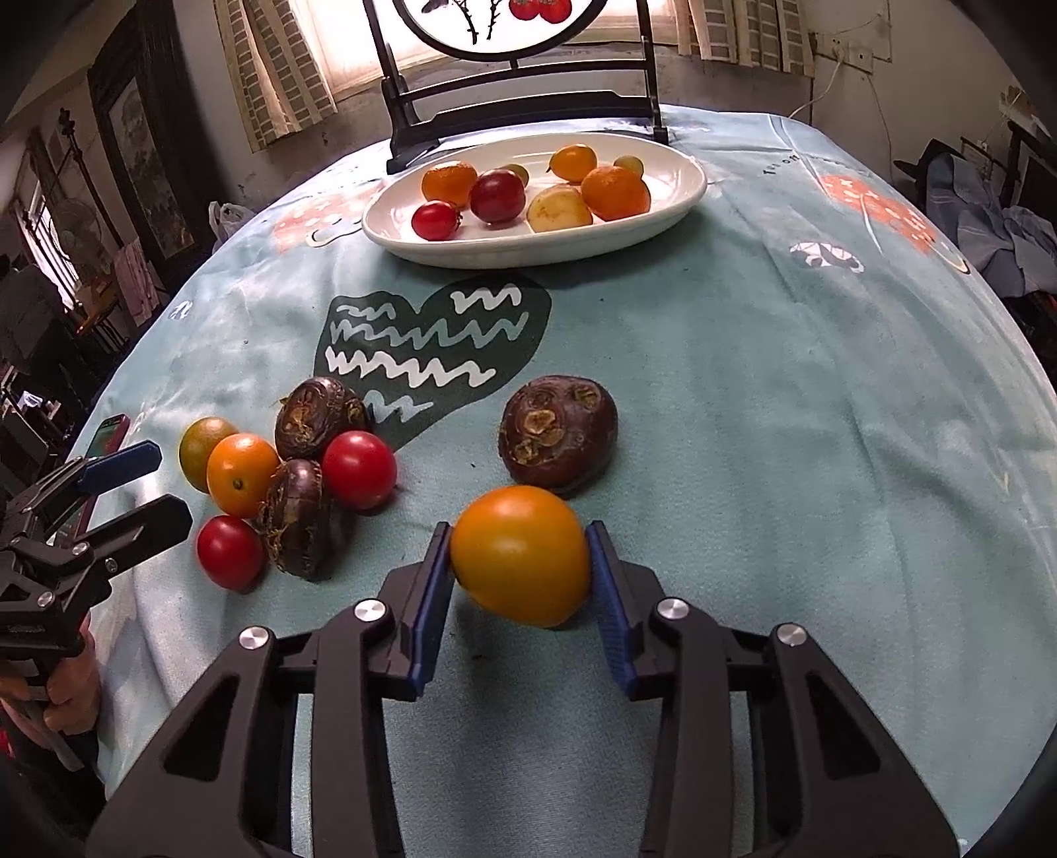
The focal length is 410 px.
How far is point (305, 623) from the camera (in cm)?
12.3
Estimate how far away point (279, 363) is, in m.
0.226
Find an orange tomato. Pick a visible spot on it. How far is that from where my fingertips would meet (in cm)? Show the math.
Where the fingertips would meet: pixel (527, 542), depth ≈ 12.9 cm
Orange tomato: pixel (519, 543), depth ≈ 10.0 cm
Ahead = object depth − fingertip depth = 10.0 − 12.9 = -2.9 cm
Right of the fingertips ≈ -0.2 cm
Down from the fingertips ≈ -0.8 cm
Straight-line distance = √(ahead² + right² + down²) = √((-2.9)² + (-0.2)² + (-0.8)²) = 3.0 cm
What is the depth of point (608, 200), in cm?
20.7
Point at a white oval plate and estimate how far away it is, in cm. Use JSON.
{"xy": [677, 183], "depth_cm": 25.2}
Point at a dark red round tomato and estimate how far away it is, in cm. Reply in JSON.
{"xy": [357, 460], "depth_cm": 13.8}
